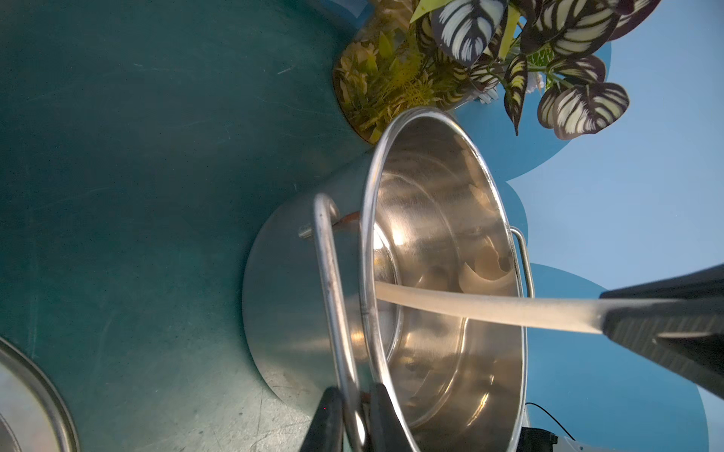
What's the forward offset of the potted plant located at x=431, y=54 from the fingertips along the tool axis? Use inches. Roughly is fine. Answer in JSON. -> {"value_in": 11}
You're trying to reach the potted plant. Move left or right? Answer in JSON. -> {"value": "right"}
is it lined up with the pot located at x=411, y=211 within 1 inch or not
Answer in JSON. -> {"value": false}
